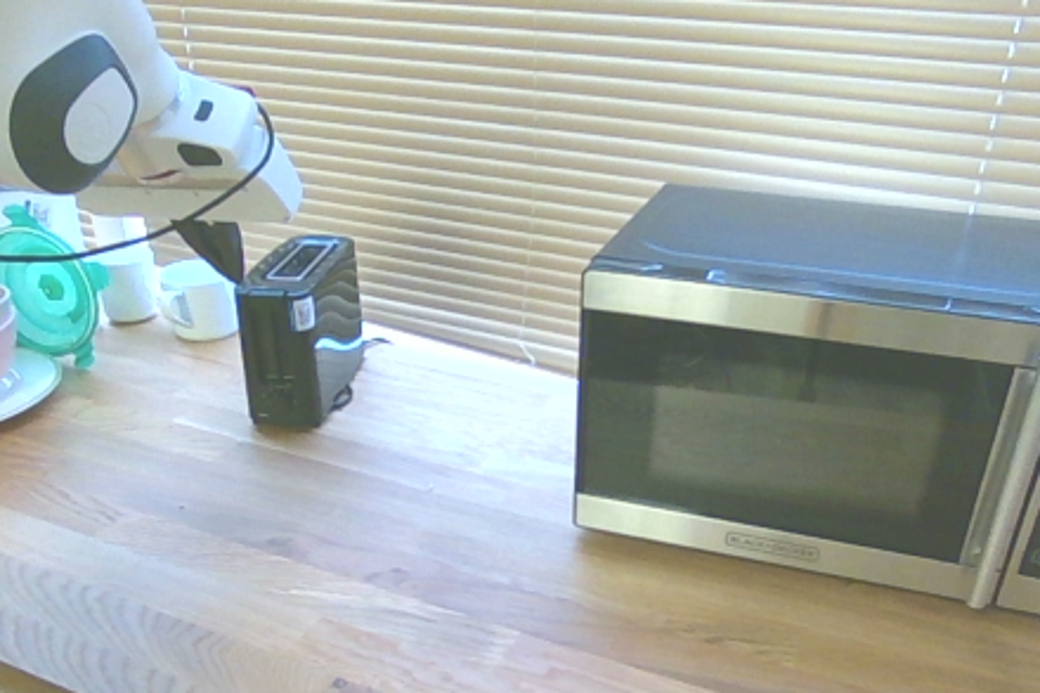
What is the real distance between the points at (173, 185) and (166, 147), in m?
0.07
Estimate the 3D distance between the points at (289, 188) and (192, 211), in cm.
9.6
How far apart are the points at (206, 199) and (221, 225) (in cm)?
4.1
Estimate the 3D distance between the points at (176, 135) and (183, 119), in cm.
1.5
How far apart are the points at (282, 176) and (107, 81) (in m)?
0.16
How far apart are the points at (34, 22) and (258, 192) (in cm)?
20.6
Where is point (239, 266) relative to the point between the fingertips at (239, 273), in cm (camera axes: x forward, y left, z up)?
-2.3, -0.7, 0.2
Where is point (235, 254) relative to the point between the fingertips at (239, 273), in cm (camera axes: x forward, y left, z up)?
-4.0, -0.8, 0.9
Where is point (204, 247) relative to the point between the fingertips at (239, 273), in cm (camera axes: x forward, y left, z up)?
-4.5, 1.8, 1.4
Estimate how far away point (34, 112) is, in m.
0.58
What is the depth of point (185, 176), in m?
0.77
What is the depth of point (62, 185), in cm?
62.1
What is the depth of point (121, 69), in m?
0.63
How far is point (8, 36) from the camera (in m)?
0.58
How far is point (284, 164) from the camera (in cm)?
76.1
